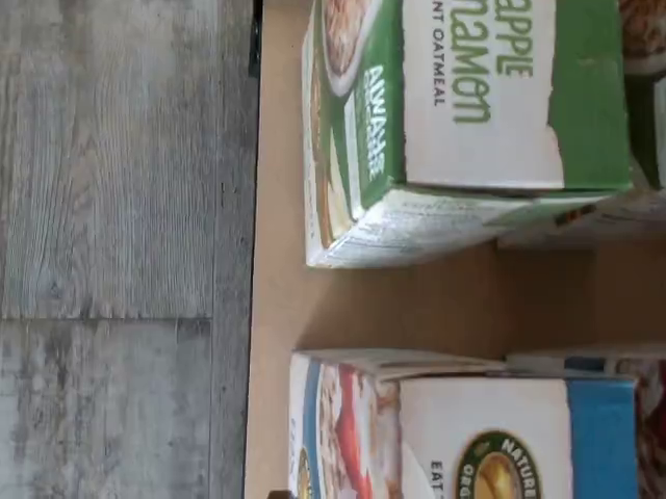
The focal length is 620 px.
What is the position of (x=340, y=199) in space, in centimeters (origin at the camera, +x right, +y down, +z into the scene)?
(0.0, -2.2, 21.8)

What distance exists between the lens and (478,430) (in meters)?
0.15

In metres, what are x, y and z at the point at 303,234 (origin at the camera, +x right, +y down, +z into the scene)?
(-0.022, -0.015, 0.354)

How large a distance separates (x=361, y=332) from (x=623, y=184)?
206 mm

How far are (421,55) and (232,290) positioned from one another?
0.29m

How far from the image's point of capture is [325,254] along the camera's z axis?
28.5 cm

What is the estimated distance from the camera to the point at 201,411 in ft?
1.35

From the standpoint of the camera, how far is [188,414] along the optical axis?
0.41m

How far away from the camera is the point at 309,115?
11.75 inches

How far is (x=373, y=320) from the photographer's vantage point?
1.151ft

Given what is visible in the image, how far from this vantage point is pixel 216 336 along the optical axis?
41.8 centimetres

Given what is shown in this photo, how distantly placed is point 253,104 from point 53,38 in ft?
0.46

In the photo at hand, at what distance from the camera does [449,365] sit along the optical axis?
0.544ft

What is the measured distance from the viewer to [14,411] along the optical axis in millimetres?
396

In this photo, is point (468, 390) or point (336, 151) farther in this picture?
point (336, 151)

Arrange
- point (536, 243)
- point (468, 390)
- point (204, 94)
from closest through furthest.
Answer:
point (468, 390) < point (536, 243) < point (204, 94)

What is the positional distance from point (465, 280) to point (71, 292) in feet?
0.83

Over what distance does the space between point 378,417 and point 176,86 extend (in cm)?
34.9

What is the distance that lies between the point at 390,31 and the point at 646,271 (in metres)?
0.28

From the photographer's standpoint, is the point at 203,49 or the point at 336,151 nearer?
the point at 336,151

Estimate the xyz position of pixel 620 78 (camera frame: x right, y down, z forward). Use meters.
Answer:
(0.073, -0.048, 0.166)

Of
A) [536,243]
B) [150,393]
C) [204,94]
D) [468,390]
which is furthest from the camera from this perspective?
[204,94]

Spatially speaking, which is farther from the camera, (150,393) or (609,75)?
(150,393)
